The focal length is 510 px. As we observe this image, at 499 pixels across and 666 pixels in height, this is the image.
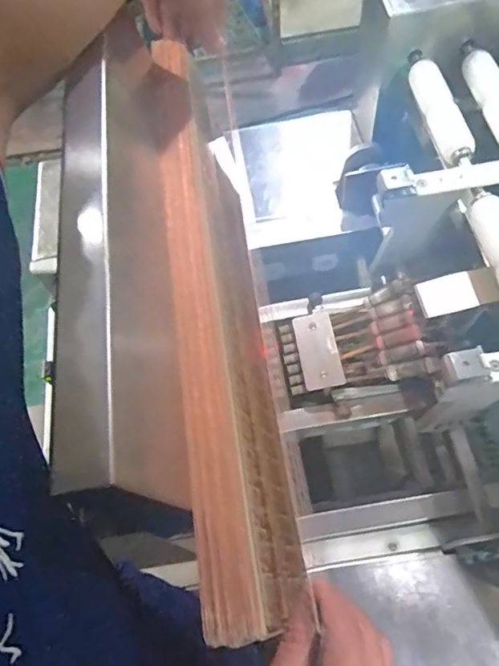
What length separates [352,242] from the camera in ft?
2.937

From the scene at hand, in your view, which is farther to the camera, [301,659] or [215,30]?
[215,30]

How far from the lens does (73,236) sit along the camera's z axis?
13.09 inches

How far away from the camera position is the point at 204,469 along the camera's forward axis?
36.8 cm

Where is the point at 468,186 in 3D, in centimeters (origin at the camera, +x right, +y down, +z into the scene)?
(28.2, -18.8, 65.5)

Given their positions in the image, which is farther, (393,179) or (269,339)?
(269,339)

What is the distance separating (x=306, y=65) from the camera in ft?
7.096

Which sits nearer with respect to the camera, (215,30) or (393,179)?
(215,30)

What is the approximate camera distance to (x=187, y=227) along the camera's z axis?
1.572 feet

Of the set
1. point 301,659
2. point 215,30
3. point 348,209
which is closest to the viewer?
point 301,659

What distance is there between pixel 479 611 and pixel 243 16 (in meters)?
2.319

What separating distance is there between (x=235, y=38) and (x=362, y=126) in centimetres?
153.5

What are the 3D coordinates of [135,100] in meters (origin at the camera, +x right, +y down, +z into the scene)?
(-0.125, -0.255, 0.560)

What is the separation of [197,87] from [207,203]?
0.206 metres

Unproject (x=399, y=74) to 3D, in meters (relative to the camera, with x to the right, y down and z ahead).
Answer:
(0.242, -0.417, 0.822)

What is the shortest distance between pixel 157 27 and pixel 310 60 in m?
1.759

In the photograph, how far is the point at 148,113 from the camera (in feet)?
1.793

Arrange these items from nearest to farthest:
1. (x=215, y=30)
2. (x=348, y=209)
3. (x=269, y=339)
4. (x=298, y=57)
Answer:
(x=215, y=30)
(x=269, y=339)
(x=348, y=209)
(x=298, y=57)

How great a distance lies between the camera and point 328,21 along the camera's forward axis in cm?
234.0

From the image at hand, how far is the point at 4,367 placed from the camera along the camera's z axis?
37.8cm

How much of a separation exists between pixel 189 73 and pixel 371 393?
481 millimetres

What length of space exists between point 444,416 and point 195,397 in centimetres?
38.6

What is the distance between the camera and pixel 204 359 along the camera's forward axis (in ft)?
1.356
